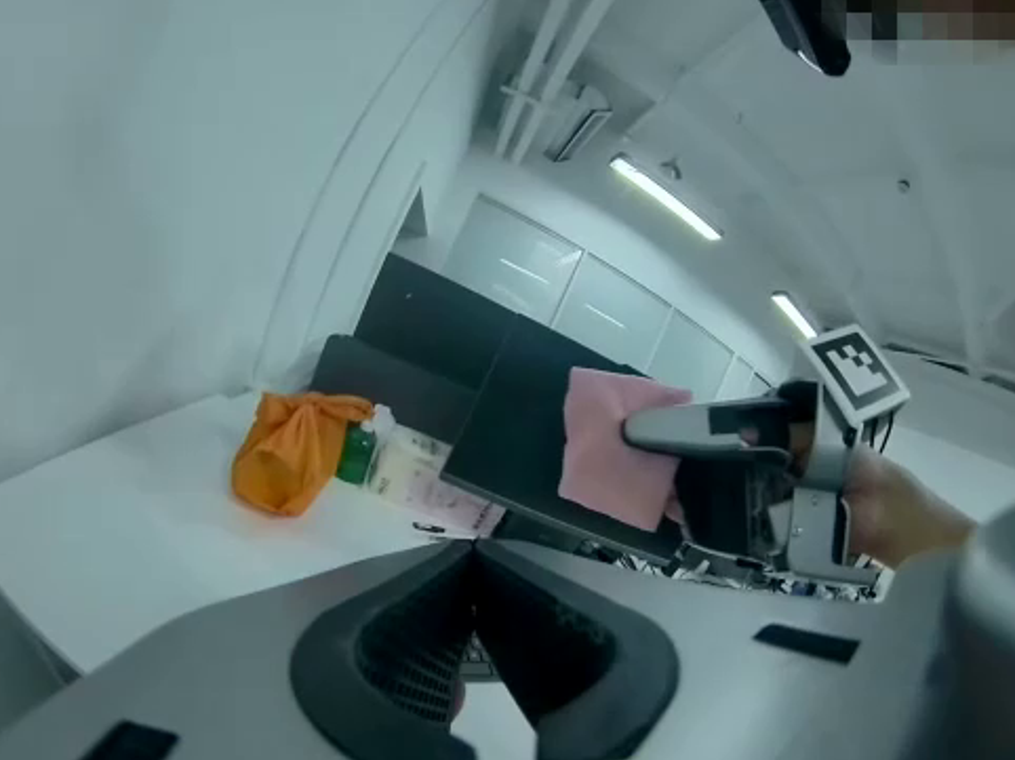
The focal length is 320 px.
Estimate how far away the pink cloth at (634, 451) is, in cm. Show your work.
True size ~ 8.1 cm
Endpoints: (566, 439), (676, 459)
Apparent size = sqrt((676 - 566)**2 + (459 - 439)**2) = 112 px
Distance from the camera = focal length * true size / apparent size = 320 * 8.1 / 112 = 23.1 cm
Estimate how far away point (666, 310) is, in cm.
313.1
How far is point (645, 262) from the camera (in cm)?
299.5
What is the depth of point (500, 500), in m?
0.564
